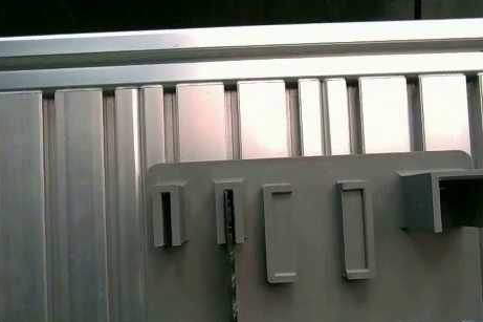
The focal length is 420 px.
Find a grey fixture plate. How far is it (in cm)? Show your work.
Location: (421, 278)
Endpoints: (149, 299), (480, 284)
Size in pixels = sqrt((480 - 149)**2 + (299 - 284)**2) = 331 px
Real size ~ 20.9 cm
Distance from the camera = focal length * real size / size in pixels = 420 * 20.9 / 331 = 26.5 cm
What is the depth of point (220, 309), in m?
0.259
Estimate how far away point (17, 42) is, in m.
0.270
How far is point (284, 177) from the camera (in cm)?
26.1
